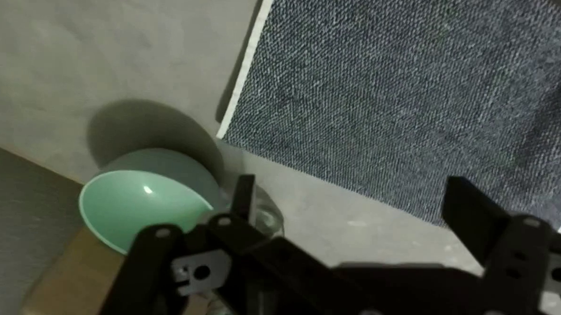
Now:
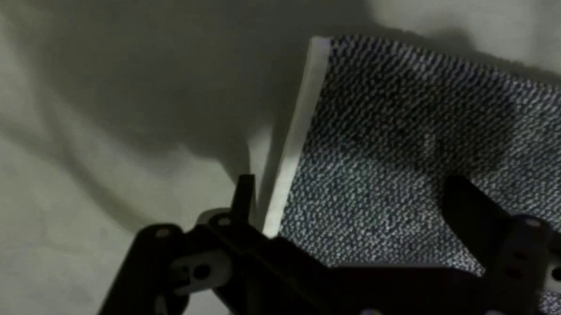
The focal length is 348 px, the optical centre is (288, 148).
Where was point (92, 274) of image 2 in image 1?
[158, 32]
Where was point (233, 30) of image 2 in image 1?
out of view
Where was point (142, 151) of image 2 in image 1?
out of view
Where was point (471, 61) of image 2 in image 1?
out of view
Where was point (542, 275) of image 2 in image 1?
on the gripper
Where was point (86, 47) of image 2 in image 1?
out of view
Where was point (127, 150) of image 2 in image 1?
out of view
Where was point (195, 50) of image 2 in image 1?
out of view
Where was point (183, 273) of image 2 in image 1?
on the gripper
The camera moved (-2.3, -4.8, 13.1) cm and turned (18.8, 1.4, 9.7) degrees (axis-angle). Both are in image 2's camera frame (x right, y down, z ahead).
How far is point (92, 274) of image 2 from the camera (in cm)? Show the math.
Match in image 1: (158, 32)
Lens distortion: small
Corrected for the turn = (158, 32) rotated by (-18.8, -1.4, -9.7) degrees = (146, 172)
Shift in y = 172 - 274 = -102 px
Pixels from centre = 172 - 148 = 24 px
Depth = (focal length · move down - pixels from centre · move ahead) / shift = (348 · (-4.8) - 24 · 13.1) / (-102) = (-1670.4 - 314.4) / (-102) = -1984.8 / (-102) = 19.5 cm
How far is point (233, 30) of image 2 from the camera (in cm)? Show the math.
Match in image 1: out of view, so can't triangulate
Estimated depth ≈ 14.5 cm
